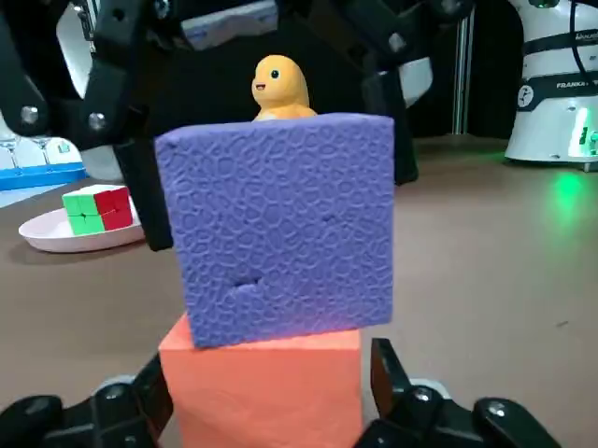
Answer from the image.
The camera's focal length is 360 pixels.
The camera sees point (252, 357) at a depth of 10.2 cm.
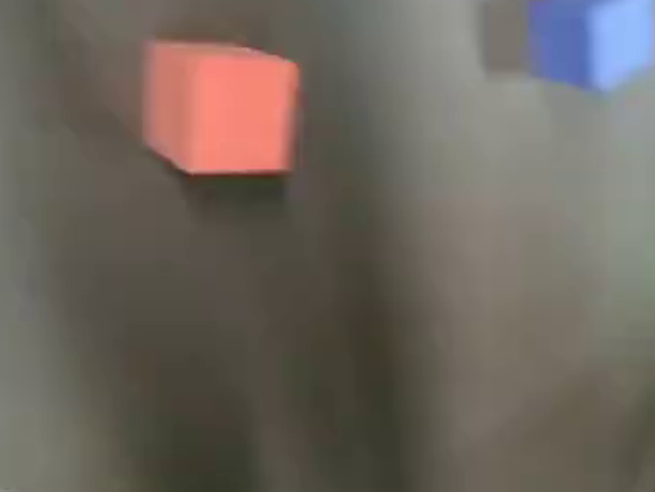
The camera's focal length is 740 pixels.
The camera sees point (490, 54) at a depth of 58.6 cm.
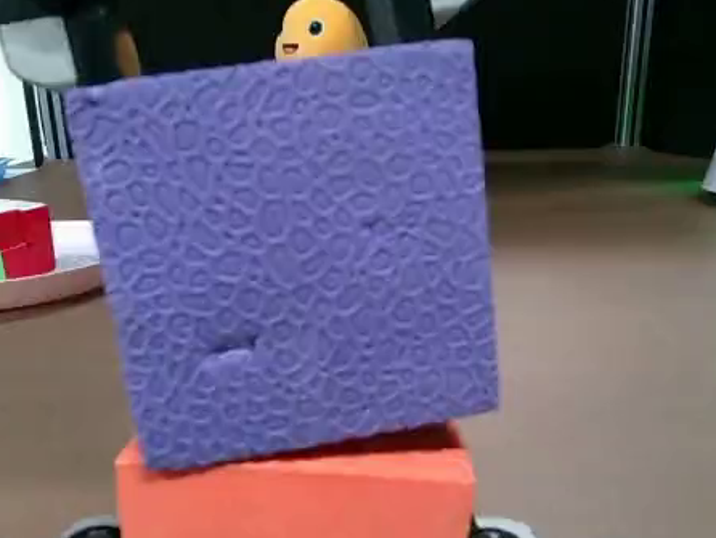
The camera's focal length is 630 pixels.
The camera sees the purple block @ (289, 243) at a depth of 8.9 cm.
